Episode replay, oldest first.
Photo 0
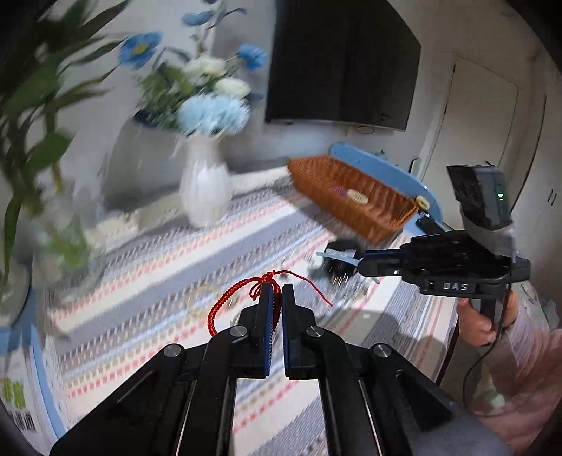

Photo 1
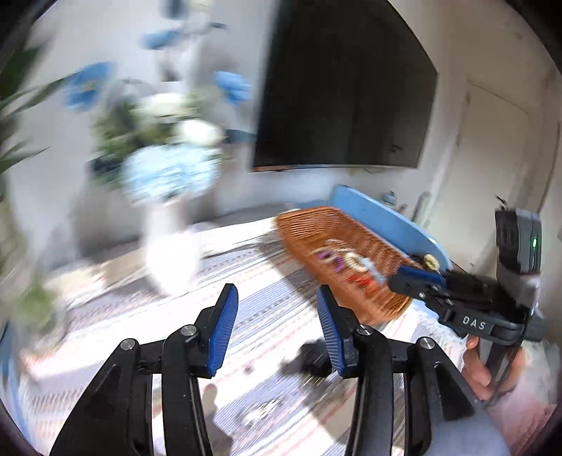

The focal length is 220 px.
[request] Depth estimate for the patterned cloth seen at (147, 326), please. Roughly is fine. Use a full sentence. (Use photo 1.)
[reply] Seen from the camera, the patterned cloth seen at (147, 326) lies at a depth of 0.25 m.
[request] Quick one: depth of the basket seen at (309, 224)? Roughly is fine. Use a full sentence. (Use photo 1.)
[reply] Seen from the camera, the basket seen at (309, 224) lies at a depth of 0.48 m.
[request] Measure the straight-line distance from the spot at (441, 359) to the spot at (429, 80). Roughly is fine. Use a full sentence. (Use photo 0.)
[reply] The segment joining the spot at (441, 359) and the spot at (429, 80) has a length of 1.96 m.
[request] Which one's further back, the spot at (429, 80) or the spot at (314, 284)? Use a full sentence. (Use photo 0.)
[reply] Of the spot at (429, 80) and the spot at (314, 284), the one sitting further away is the spot at (429, 80).
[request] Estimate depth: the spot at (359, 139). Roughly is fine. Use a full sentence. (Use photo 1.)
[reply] The estimated depth of the spot at (359, 139) from the camera is 0.48 m.
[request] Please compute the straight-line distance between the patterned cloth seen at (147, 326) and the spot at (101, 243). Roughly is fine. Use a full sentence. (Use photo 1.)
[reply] The patterned cloth seen at (147, 326) and the spot at (101, 243) sit about 0.20 m from each other.
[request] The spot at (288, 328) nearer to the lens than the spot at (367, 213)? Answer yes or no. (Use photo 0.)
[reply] Yes.
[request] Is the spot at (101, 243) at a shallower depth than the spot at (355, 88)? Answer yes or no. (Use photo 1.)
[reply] Yes.
